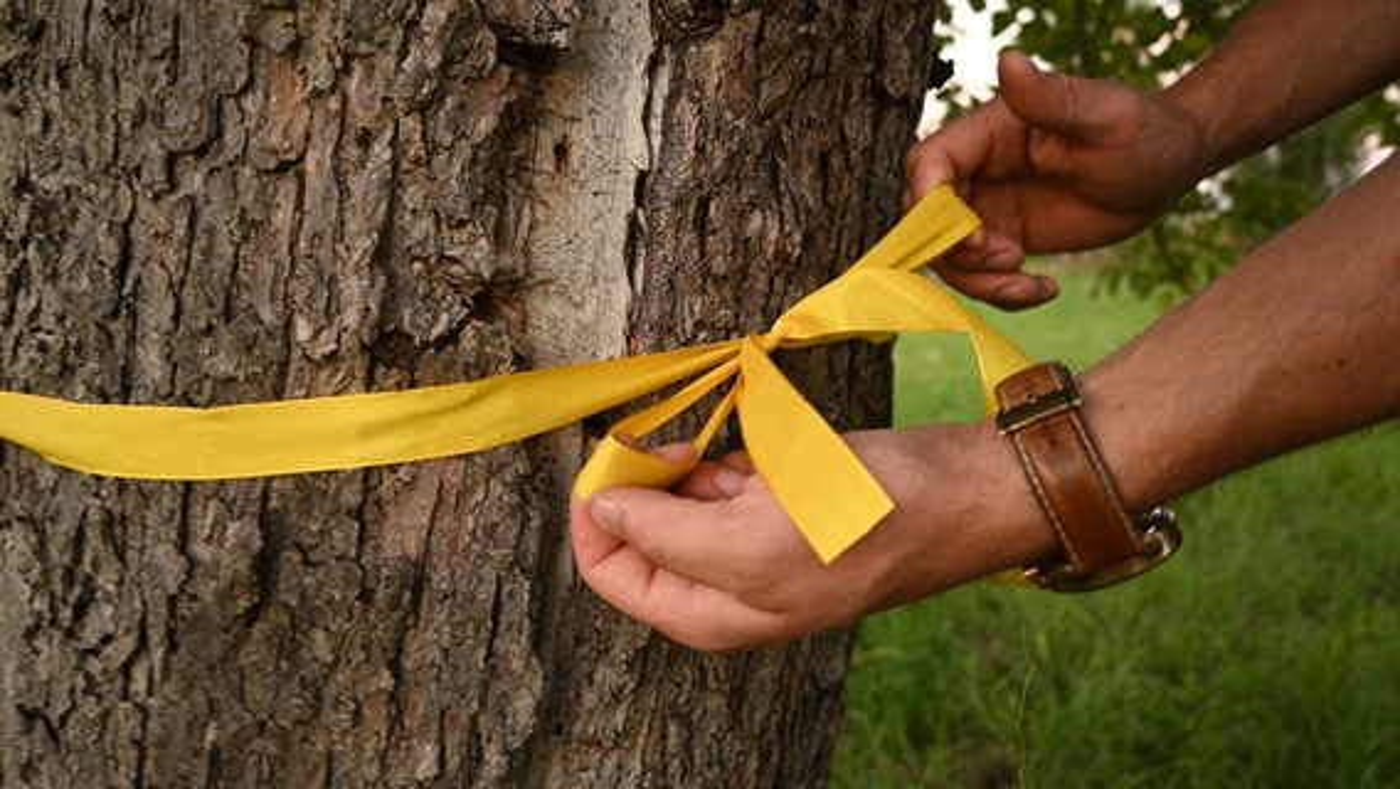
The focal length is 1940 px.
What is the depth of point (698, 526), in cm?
55.8
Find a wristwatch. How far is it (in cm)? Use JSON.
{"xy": [1075, 486], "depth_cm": 55.6}
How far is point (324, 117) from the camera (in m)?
0.60
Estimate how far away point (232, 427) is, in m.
0.60
